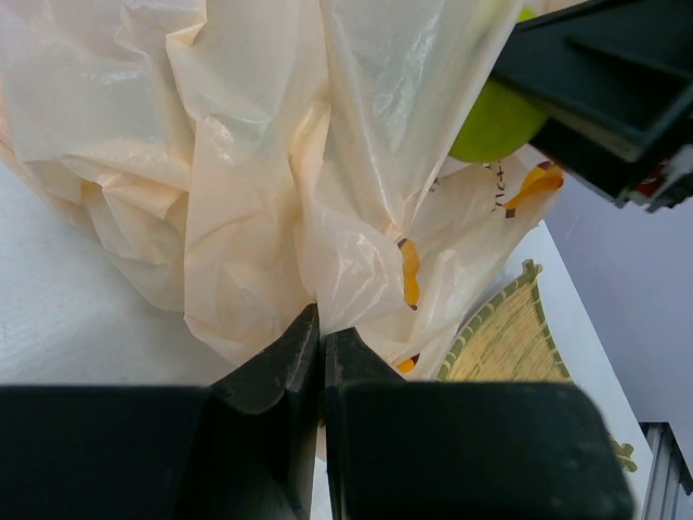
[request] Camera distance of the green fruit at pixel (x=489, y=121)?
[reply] About 6.9 inches.
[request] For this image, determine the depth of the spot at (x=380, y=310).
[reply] About 4.8 inches.
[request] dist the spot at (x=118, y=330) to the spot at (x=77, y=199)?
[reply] About 2.2 inches.
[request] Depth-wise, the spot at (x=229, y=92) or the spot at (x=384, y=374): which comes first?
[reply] The spot at (x=384, y=374).
